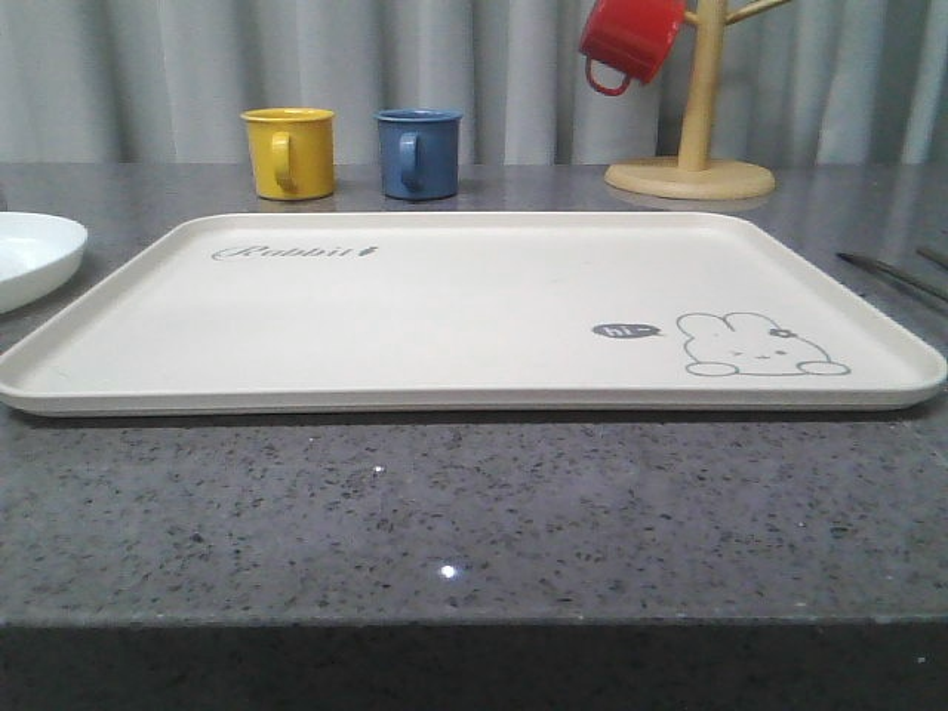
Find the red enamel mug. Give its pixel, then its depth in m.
(639, 39), 0.609 m
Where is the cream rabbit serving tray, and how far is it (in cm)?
(808, 334), 34.7 cm
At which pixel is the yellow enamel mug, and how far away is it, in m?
(294, 148), 0.590 m
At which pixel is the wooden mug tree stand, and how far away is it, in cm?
(693, 174), 66.7 cm
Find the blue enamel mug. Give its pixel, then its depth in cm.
(419, 147), 59.3 cm
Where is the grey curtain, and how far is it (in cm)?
(808, 82), 81.1 cm
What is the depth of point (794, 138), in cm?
83.0
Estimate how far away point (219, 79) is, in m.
0.746
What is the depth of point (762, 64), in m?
0.784
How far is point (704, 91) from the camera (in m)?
0.644
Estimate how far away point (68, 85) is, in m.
0.746
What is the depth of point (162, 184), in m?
0.852
